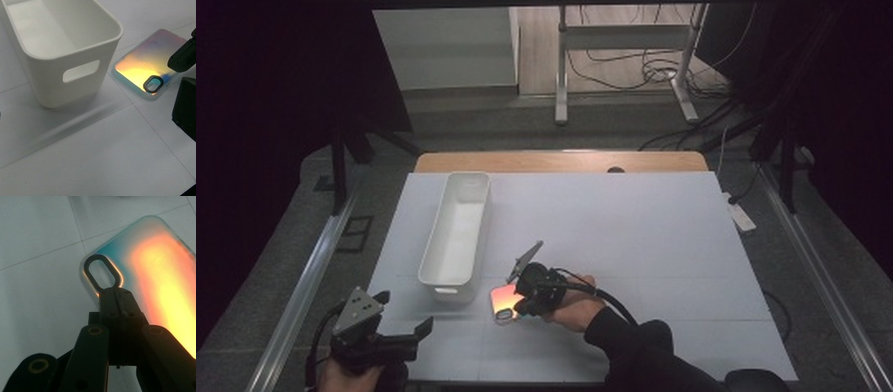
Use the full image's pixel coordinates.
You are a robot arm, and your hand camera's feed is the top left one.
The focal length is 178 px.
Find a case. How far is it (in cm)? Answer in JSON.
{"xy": [139, 61], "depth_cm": 26.5}
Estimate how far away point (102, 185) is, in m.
0.179
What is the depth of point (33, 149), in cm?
19.6
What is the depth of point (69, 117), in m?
0.220
